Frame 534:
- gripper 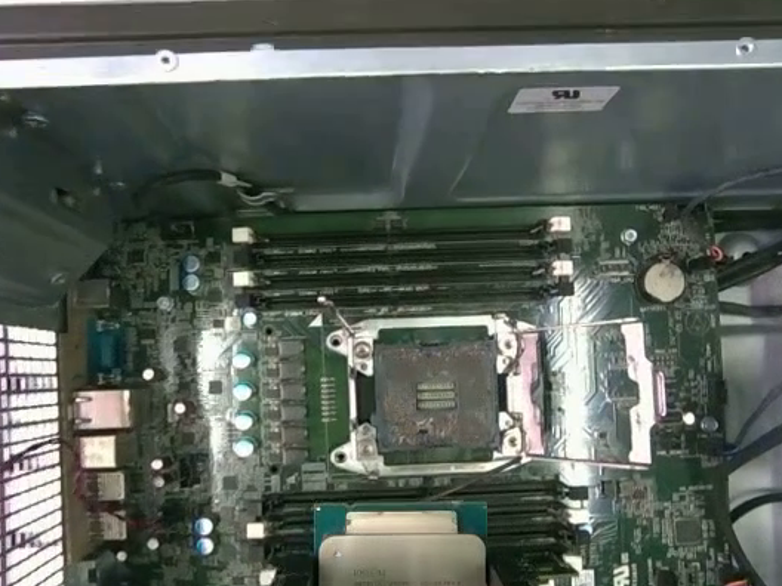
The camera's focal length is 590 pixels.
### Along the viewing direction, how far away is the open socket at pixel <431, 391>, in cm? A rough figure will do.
28cm.

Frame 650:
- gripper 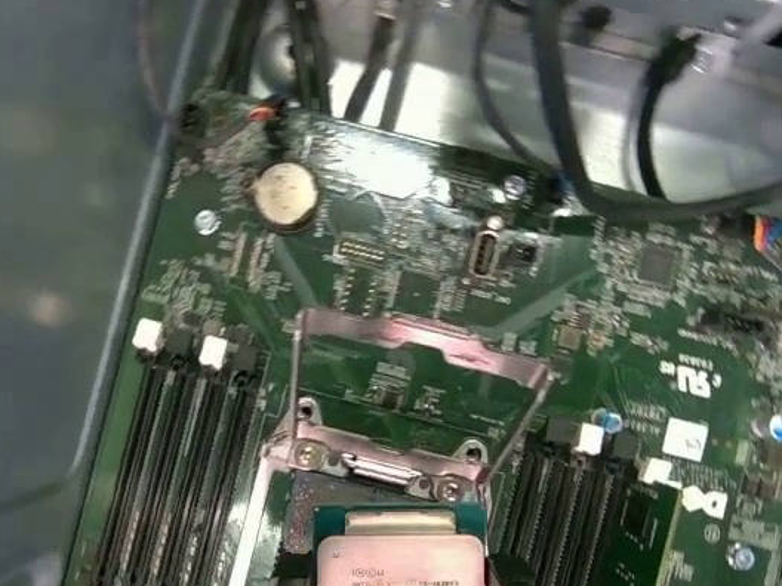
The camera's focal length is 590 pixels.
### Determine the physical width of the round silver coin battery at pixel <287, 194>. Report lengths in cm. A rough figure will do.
2cm.

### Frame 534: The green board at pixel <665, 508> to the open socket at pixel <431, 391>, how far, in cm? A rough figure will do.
13cm.

